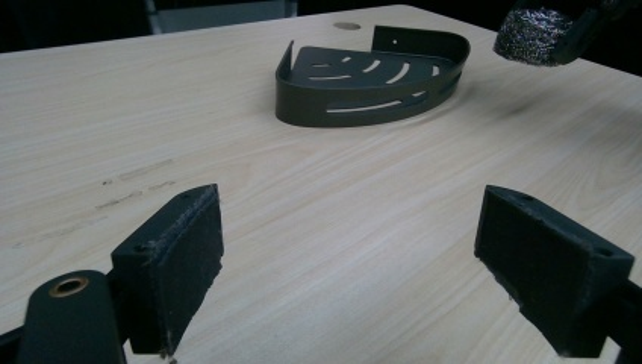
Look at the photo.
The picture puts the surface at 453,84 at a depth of 0.380 meters.
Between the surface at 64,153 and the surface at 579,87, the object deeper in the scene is the surface at 579,87.
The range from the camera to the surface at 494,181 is 0.273 meters.
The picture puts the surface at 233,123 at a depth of 0.312 meters.
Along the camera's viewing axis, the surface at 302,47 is 0.471 meters out.
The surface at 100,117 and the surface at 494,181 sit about 0.357 meters from each other.
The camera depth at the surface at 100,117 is 0.306 meters.
